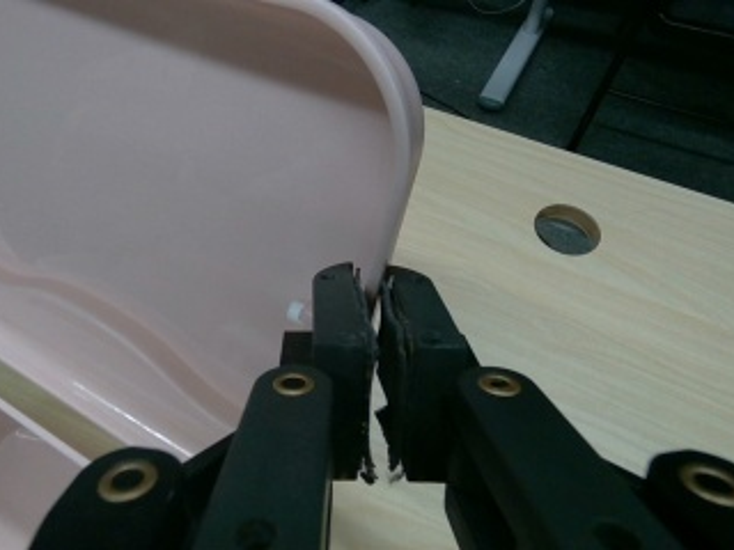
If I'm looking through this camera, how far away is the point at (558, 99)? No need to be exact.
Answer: 1.4 m.
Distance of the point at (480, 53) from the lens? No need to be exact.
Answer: 1.5 m.
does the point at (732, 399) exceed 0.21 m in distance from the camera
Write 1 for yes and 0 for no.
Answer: 1
